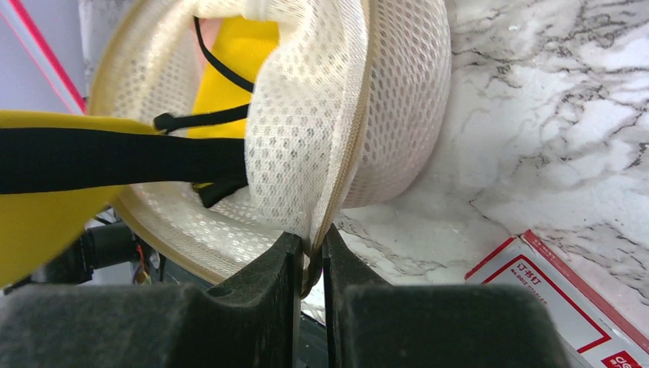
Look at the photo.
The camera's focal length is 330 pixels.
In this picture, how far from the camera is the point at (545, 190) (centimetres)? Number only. 14.9
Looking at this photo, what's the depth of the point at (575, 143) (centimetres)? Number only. 14.0
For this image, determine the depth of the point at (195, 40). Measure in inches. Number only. 7.0
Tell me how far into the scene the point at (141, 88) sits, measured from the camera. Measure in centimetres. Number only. 17.0
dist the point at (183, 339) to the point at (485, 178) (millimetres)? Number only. 165
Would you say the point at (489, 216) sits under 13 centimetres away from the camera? No.
